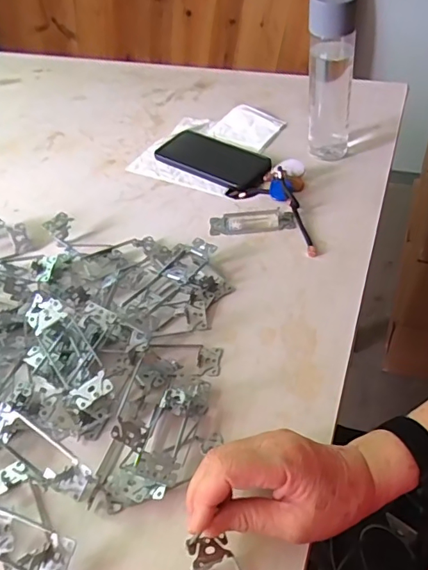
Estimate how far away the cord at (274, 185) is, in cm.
61.8
